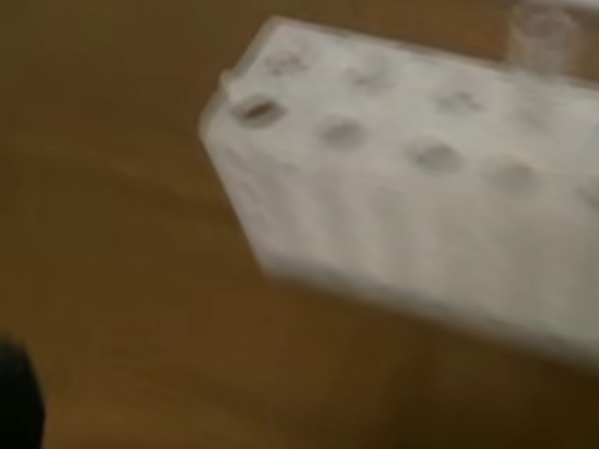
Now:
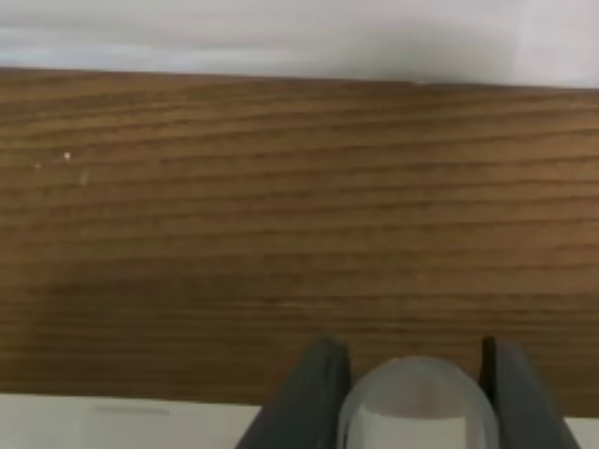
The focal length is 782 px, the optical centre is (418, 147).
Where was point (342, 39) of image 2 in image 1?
out of view
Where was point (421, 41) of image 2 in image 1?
out of view
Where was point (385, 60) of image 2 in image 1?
out of view
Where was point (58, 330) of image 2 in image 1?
hidden
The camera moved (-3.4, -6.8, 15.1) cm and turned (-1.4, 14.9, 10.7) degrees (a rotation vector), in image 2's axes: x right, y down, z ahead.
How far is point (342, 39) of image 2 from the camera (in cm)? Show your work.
Same point in image 1: out of view, so can't triangulate
Estimated depth ≈ 26.5 cm
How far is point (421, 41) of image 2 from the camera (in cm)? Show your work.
Same point in image 1: out of view, so can't triangulate
Estimated depth ≈ 26.5 cm
